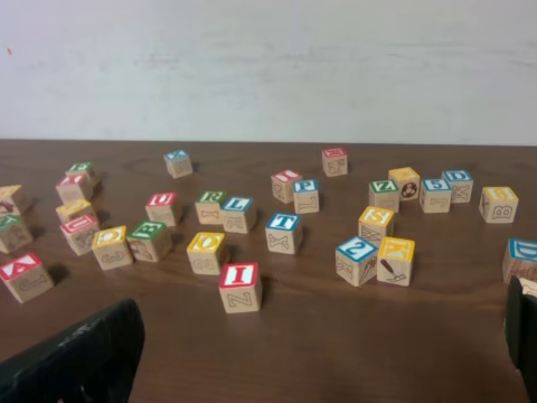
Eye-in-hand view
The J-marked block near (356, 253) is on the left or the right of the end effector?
right
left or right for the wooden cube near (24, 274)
left
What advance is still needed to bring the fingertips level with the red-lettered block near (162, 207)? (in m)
0.300 m
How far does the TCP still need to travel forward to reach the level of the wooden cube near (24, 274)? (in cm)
19.5 cm
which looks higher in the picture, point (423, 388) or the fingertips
the fingertips
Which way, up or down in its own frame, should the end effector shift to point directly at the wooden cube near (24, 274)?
down
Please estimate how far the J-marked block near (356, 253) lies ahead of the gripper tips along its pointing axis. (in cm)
20.3 cm
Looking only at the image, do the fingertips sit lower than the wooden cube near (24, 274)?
yes
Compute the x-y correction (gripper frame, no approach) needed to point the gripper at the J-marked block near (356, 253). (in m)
right: 0.029 m, down: 0.106 m
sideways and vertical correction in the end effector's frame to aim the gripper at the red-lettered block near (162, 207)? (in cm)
left: 18.5 cm, down: 10.9 cm
